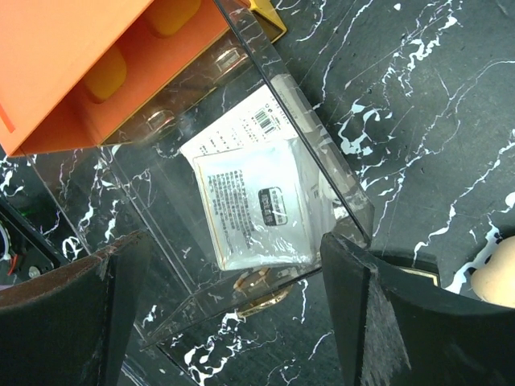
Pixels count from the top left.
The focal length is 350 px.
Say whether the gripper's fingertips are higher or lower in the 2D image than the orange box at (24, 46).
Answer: Lower.
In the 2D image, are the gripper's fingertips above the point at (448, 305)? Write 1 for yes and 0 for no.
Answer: 1.
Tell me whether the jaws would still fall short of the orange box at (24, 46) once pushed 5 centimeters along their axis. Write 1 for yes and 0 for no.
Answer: 1
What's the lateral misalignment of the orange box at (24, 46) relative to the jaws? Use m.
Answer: 0.12 meters to the left.
